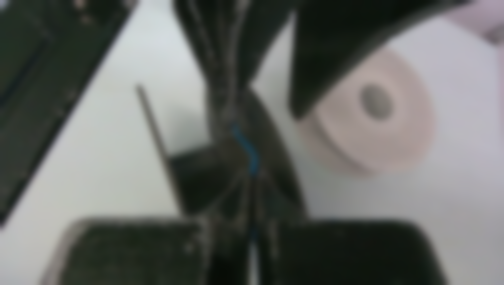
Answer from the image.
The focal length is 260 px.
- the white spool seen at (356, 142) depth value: 12.7 inches
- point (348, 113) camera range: 13.1 inches
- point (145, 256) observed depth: 1.2 inches
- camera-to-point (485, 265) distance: 16.2 inches
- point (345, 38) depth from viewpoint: 5.3 inches
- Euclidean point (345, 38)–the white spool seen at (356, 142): 8.4 inches
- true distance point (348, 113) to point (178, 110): 8.8 inches
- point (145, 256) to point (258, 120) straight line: 5.2 inches
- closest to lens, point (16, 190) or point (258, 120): point (258, 120)
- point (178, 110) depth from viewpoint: 13.4 inches
